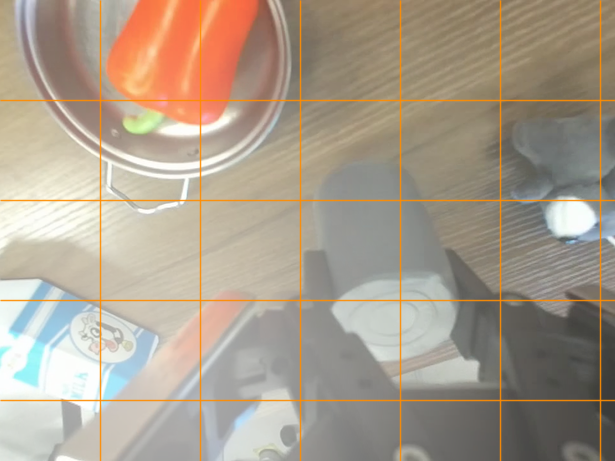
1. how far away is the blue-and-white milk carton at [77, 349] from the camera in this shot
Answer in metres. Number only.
0.258
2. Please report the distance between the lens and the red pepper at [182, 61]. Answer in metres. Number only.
0.165
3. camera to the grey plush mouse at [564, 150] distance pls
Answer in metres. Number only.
0.205
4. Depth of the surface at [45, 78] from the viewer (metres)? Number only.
0.184
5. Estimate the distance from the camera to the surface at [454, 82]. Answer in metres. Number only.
0.206
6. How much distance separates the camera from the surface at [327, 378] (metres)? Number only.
0.091
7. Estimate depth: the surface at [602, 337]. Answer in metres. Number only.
0.114
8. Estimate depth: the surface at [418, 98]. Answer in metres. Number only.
0.210
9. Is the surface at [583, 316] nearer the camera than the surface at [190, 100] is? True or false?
True.
